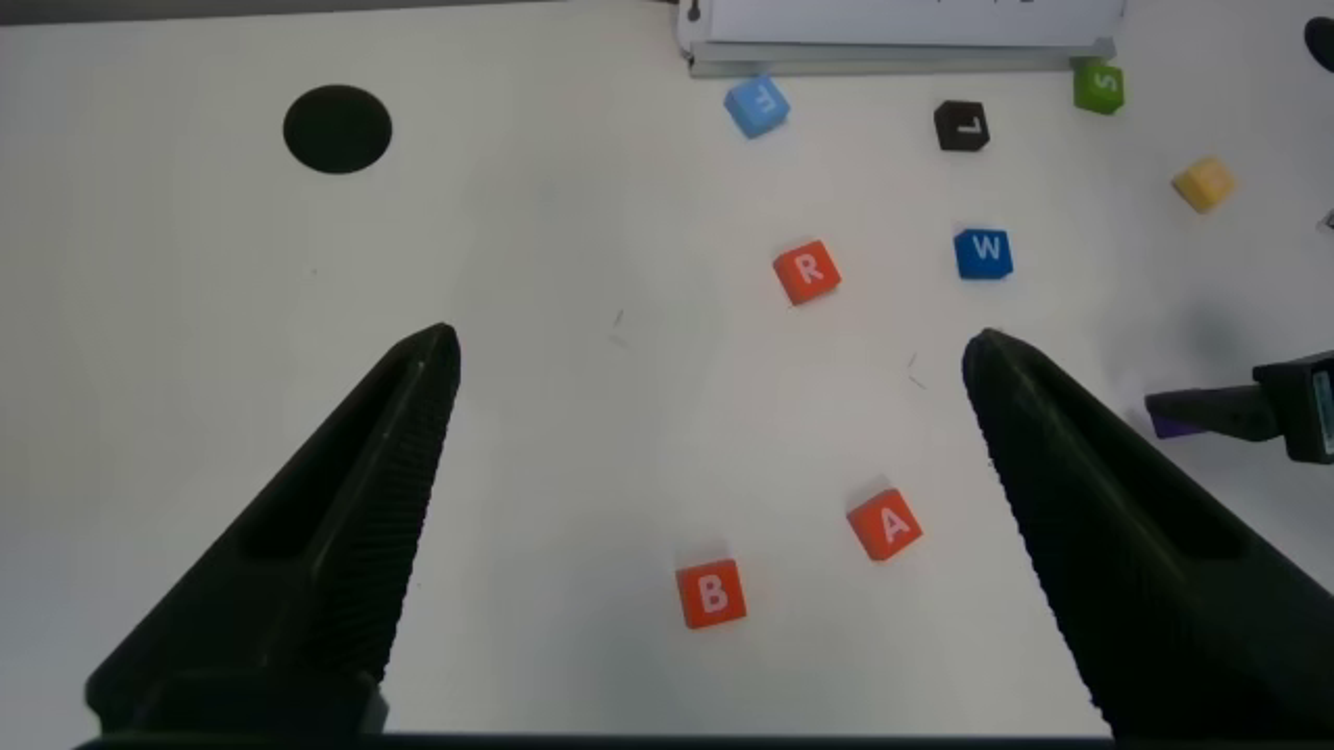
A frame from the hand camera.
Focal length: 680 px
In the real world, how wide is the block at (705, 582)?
3.0 cm
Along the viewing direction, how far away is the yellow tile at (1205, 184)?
48.4 cm
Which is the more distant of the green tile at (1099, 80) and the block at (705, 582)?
the green tile
